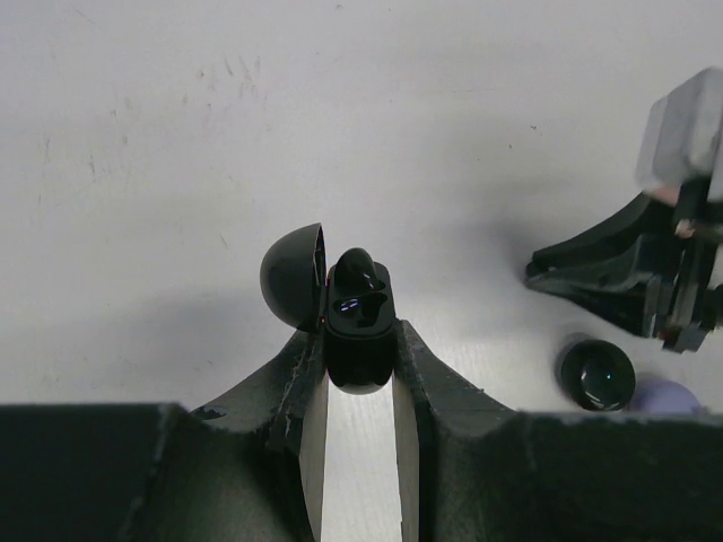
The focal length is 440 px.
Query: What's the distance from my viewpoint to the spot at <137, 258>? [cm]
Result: 27.2 cm
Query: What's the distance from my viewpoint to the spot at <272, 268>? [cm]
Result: 12.2 cm
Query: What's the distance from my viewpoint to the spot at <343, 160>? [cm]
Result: 30.9 cm
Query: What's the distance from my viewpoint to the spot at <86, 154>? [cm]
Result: 28.0 cm
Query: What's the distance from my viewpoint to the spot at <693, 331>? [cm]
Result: 21.5 cm
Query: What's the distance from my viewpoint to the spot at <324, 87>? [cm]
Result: 31.8 cm
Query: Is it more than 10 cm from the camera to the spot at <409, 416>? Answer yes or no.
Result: no
